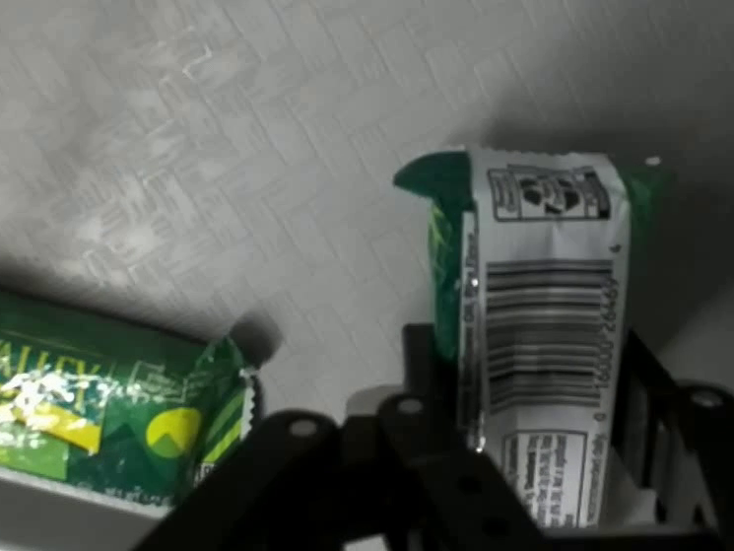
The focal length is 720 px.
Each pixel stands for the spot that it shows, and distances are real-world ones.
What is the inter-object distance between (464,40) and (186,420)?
110 mm

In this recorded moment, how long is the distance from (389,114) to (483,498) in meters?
0.103

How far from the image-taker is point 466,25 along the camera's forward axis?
163 millimetres

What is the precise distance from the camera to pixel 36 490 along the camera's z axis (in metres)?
0.206

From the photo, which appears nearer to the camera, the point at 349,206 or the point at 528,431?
the point at 528,431

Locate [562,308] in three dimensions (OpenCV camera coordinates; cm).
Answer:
(3.8, 0.6, 13.9)

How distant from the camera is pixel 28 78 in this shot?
174 millimetres

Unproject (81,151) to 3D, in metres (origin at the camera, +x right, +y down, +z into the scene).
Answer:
(-0.069, -0.030, 0.178)

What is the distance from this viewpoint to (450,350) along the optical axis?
14.6cm

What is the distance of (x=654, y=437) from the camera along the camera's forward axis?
131 millimetres

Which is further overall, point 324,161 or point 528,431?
point 324,161

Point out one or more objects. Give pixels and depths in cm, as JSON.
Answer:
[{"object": "green-wrapped bar", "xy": [549, 241], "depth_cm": 13.6}]

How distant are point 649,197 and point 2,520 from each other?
0.187 m

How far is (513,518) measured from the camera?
0.087 meters

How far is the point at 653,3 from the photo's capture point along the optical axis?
0.522 ft

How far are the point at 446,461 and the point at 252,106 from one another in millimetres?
104

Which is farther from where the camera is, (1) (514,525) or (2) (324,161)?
(2) (324,161)

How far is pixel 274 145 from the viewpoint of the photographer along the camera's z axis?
17.4 cm
